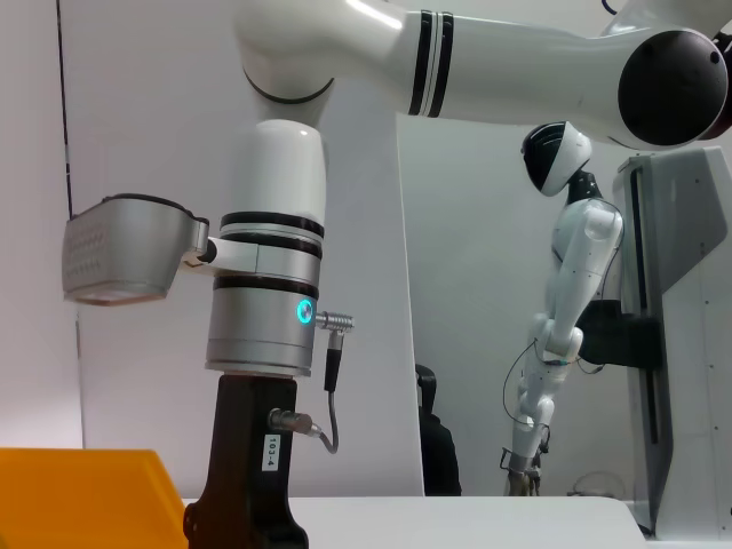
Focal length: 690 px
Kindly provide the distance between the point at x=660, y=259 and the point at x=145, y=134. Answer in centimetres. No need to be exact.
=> Around 159 centimetres.
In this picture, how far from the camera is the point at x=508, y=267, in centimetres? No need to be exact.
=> Around 259 centimetres.
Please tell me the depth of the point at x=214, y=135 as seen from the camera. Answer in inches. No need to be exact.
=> Around 32 inches.
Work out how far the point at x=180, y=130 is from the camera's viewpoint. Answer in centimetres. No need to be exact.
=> Around 83 centimetres.
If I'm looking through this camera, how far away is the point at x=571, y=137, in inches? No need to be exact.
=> Around 80 inches.
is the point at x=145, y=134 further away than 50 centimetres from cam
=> Yes.
